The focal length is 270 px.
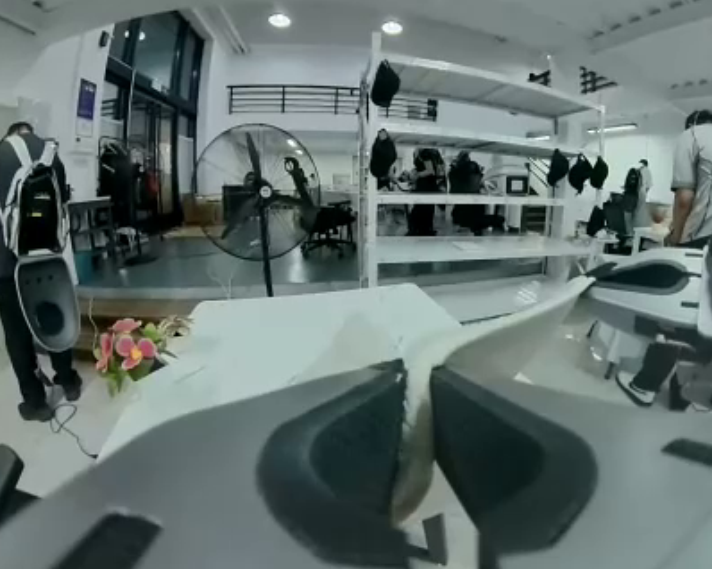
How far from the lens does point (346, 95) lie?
6185mm

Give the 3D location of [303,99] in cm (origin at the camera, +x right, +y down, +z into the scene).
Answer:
(-159.4, -477.4, 618.3)

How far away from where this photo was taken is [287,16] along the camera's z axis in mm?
4322

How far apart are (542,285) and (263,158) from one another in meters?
2.602

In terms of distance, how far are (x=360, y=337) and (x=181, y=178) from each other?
6215 mm

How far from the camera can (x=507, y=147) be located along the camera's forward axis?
1.636 meters

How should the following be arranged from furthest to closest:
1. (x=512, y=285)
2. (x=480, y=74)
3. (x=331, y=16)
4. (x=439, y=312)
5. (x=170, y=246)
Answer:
(x=331, y=16), (x=170, y=246), (x=512, y=285), (x=480, y=74), (x=439, y=312)

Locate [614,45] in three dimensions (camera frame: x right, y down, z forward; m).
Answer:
(2.427, -2.271, 1.200)

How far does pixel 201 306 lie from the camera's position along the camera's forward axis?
79.8 centimetres

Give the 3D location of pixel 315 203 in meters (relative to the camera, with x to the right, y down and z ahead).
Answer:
(-0.271, -0.517, 1.711)

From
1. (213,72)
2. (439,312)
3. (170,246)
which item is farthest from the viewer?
(213,72)

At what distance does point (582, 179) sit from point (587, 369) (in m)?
1.405

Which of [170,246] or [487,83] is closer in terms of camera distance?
[487,83]

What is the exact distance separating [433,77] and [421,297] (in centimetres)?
153.2

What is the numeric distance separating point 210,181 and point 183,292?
1.262m

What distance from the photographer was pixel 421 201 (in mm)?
1523

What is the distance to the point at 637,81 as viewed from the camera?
161.8 centimetres

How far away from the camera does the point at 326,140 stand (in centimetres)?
665.3

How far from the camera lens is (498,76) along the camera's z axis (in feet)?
4.095

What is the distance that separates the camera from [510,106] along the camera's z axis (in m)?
1.773

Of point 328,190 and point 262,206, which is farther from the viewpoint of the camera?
point 328,190

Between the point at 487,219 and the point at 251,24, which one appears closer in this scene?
the point at 487,219

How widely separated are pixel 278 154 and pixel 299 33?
21.291ft
